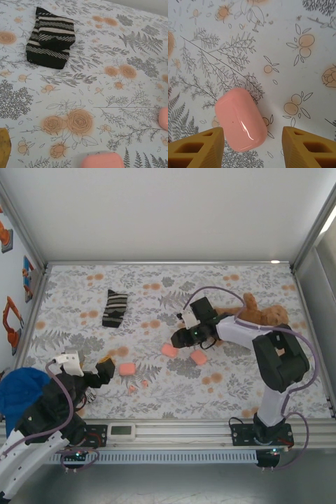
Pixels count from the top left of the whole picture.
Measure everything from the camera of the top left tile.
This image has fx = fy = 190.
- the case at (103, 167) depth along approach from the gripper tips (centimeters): 9.5
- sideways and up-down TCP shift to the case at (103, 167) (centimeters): left: 0.1, then down: 15.2
